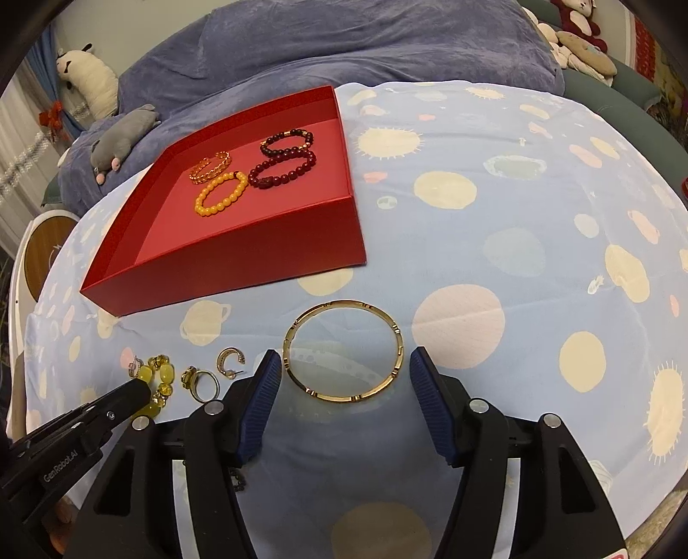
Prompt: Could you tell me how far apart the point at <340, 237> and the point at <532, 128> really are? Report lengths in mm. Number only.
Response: 287

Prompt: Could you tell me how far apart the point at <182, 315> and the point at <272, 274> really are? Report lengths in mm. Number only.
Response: 78

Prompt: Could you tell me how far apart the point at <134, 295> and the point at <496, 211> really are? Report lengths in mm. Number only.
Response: 269

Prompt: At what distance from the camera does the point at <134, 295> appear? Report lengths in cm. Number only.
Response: 15.5

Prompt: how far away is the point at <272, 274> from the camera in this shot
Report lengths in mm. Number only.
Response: 153

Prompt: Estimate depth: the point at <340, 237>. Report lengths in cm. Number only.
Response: 13.3

